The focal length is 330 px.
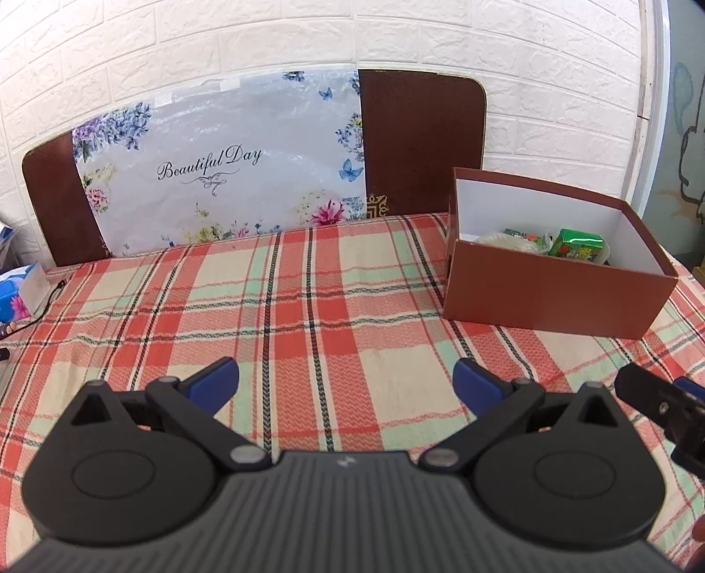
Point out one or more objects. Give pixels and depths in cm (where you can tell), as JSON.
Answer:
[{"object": "brown headboard", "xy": [423, 136], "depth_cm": 45.7}, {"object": "black cable", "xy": [60, 285]}, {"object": "green carton", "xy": [580, 244], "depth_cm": 31.8}, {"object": "floral plastic-wrapped panel", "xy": [220, 167], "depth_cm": 44.2}, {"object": "blue tissue box", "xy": [18, 292]}, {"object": "plaid tablecloth", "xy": [287, 308], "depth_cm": 36.1}]

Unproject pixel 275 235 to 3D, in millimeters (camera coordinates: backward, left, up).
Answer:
(-491, 102, 77)

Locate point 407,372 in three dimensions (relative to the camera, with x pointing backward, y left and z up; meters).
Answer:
(-0.290, -0.059, -0.079)

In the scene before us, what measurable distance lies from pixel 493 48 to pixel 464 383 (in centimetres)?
53.8

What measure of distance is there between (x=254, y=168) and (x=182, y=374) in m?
0.308

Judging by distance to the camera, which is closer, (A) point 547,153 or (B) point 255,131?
(B) point 255,131

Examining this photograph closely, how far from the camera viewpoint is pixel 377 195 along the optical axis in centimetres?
50.7

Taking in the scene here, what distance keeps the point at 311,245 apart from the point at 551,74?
1.749 feet

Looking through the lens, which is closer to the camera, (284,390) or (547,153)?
(284,390)

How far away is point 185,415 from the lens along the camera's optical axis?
72 millimetres

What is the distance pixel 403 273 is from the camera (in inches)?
15.93

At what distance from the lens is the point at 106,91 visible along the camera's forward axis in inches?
13.71

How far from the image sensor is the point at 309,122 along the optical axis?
426 mm

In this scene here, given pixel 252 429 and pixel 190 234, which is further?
pixel 190 234

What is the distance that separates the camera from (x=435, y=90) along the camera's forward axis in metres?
0.416

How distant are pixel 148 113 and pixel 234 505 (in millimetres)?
512

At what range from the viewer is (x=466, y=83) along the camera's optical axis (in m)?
0.412

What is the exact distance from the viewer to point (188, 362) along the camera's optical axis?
1.000ft
